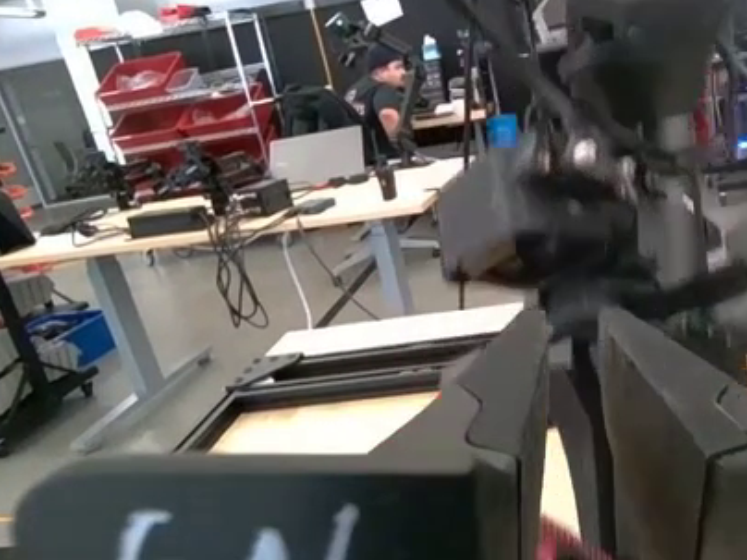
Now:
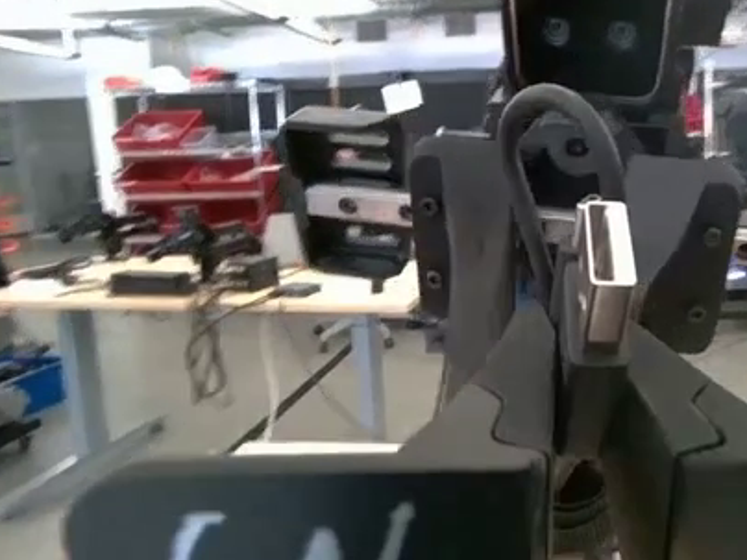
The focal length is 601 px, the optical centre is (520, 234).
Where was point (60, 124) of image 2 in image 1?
[42, 91]
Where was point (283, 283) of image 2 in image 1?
[297, 203]
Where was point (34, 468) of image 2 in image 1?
[101, 408]
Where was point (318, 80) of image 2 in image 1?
[293, 3]
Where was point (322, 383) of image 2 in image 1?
[356, 296]
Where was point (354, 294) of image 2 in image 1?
[368, 203]
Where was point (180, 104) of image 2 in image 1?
[157, 48]
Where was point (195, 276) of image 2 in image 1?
[208, 209]
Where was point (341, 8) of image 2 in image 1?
out of view
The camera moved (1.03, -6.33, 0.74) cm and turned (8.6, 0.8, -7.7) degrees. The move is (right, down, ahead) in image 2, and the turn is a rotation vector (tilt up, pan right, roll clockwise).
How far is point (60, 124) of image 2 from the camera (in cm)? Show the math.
Match in image 1: (42, 91)
Lens distortion: too large to triangulate
Estimated depth: about 452.2 cm
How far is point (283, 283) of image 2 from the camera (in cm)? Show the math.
Match in image 1: (297, 203)
Lens distortion: small
Without the rotation = (297, 203) rotated by (-8.6, -0.8, 7.7) degrees = (288, 263)
Disparity in y = 263 - 283 = -20 px
Pixels from centre = 263 - 234 = 29 px
Depth = (focal length * move down - pixels from centre * move ahead) / disparity = (601 * (-6.33) - 29 * 0.74) / (-20) = (-3804.33 - 21.46) / (-20) = -3825.79 / (-20) = 191.3 cm
